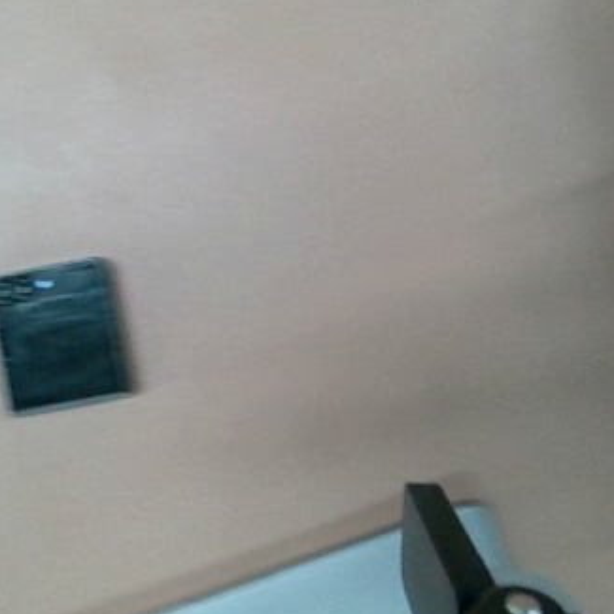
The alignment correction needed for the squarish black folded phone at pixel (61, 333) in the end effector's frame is 9.5 cm to the left and 3.1 cm down.
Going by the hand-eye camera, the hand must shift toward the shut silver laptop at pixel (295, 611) down.
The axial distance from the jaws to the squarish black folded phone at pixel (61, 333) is 27.3 cm.
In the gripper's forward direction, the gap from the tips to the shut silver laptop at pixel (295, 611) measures 24.8 cm.
